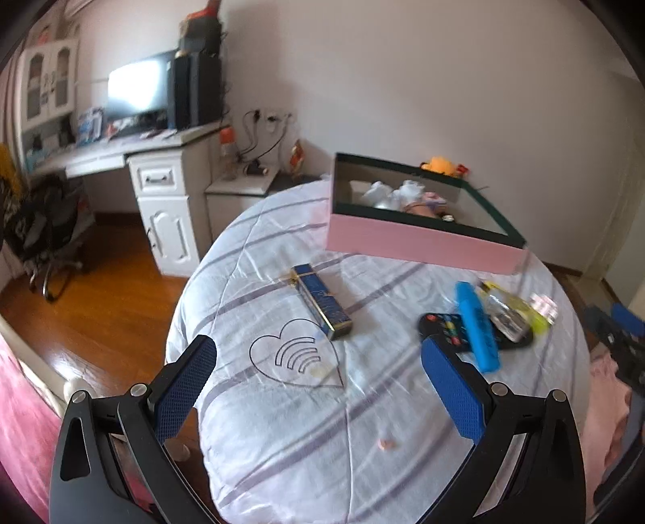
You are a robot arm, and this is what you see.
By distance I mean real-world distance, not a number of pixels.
* **spatial distance point x=406, y=385 to point x=291, y=129:** 134 centimetres.
* **camera depth of point x=502, y=188:** 129 centimetres.
* **front-most of point x=406, y=385, point x=241, y=319:** Point x=406, y=385.
* **3D distance between point x=377, y=101 and point x=462, y=244:** 118 centimetres.
* **point x=291, y=129 camera depth:** 120 centimetres.
* **point x=342, y=215 camera distance:** 26 centimetres.
